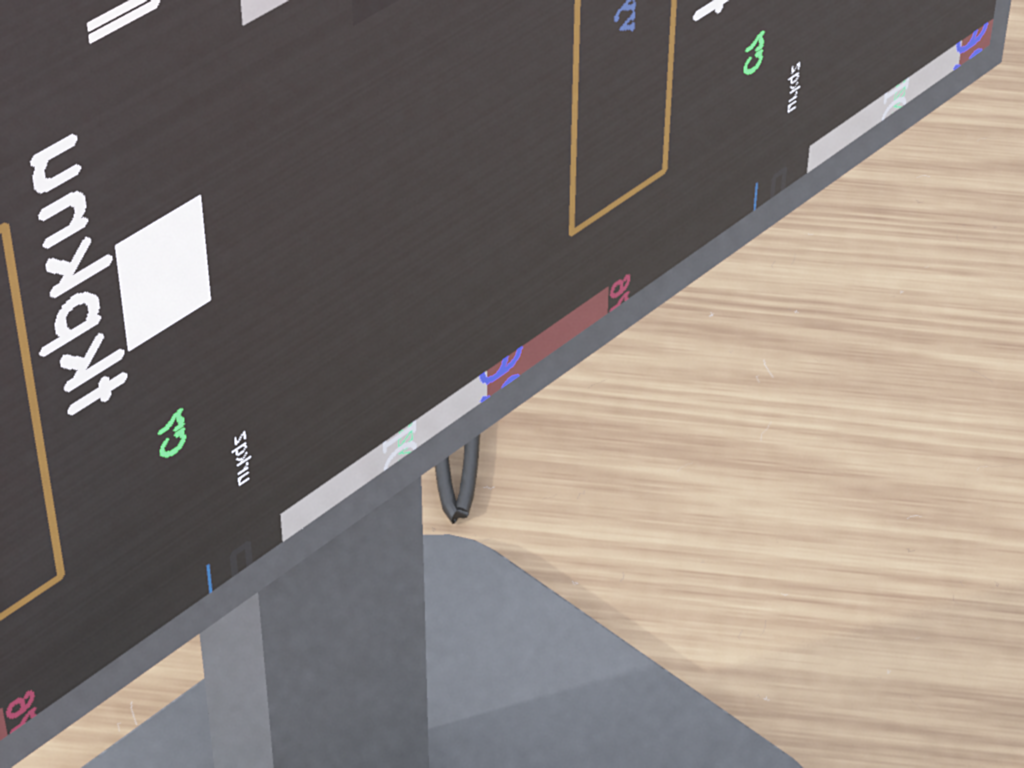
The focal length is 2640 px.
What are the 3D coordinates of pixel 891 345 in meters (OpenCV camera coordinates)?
(0.129, -0.013, 0.901)

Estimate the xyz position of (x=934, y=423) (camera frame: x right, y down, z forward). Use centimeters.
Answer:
(14.0, 1.3, 87.3)

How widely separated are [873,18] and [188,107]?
9.76 inches

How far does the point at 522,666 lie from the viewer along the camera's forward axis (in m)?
0.781

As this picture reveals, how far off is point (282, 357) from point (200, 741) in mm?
217

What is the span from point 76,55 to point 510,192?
151 mm

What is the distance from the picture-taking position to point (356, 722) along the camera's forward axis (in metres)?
0.696

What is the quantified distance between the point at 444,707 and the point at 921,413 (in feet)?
0.679

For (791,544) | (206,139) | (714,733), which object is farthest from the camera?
(791,544)

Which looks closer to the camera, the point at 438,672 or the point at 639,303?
the point at 639,303

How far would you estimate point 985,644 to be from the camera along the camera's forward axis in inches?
31.54

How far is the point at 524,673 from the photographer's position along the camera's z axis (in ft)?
2.554

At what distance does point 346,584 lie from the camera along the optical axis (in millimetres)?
659

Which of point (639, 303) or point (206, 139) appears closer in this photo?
point (206, 139)

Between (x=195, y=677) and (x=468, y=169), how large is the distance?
25.4 centimetres

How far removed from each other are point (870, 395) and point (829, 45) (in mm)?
219

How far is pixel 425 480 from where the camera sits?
2.795 ft

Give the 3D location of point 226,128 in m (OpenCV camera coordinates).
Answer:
(-0.057, -0.051, 0.524)

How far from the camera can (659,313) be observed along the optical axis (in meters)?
0.913

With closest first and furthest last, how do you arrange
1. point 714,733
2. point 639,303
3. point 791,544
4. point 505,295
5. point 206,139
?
point 206,139
point 505,295
point 639,303
point 714,733
point 791,544

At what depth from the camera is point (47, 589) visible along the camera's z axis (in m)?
0.553

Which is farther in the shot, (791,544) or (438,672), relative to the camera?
(791,544)

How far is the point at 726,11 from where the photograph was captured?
64.2 cm
